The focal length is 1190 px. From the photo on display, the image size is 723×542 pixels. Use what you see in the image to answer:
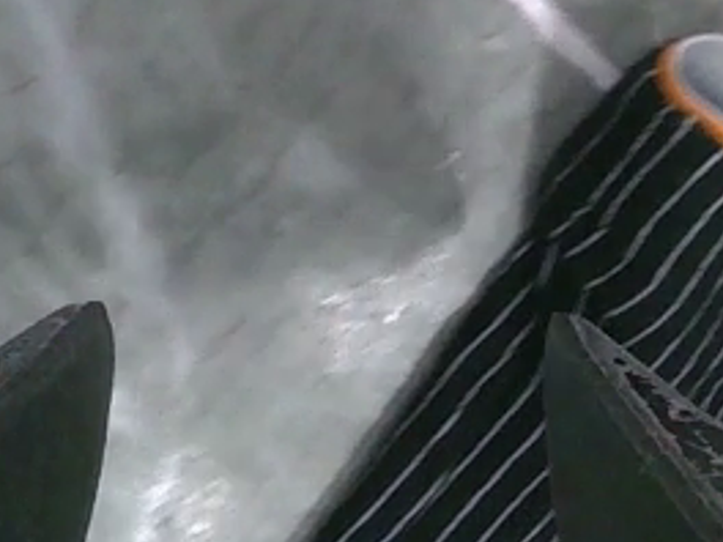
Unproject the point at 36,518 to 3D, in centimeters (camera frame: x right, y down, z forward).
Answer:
(-3.2, 2.4, 11.9)

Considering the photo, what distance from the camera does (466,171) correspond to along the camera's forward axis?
0.557 ft

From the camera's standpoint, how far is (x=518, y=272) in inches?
6.98

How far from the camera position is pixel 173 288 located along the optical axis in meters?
0.167

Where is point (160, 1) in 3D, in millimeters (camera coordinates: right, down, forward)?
(-26, -35, 151)

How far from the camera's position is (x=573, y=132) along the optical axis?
0.561 ft

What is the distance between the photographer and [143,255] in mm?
165

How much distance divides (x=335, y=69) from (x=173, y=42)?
2.2 centimetres

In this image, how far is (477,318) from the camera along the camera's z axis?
0.179 meters

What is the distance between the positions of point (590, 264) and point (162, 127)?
6.6 centimetres

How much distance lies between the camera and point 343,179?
0.546ft

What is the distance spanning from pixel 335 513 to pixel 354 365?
0.026 m

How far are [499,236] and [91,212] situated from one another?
0.193ft

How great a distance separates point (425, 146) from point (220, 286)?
0.035 meters

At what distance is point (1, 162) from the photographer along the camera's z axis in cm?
15.5

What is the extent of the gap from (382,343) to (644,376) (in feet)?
0.216

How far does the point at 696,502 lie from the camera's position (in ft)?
0.284

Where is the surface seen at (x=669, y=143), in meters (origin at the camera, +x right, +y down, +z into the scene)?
(0.045, -0.019, 0.172)
